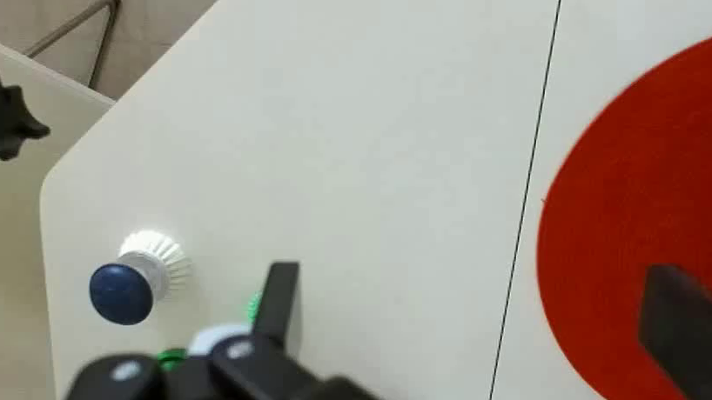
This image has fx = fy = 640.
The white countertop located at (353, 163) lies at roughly 55.5 cm from the camera.
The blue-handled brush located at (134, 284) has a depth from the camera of 54.0 cm.
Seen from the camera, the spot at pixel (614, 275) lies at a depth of 54.1 cm.
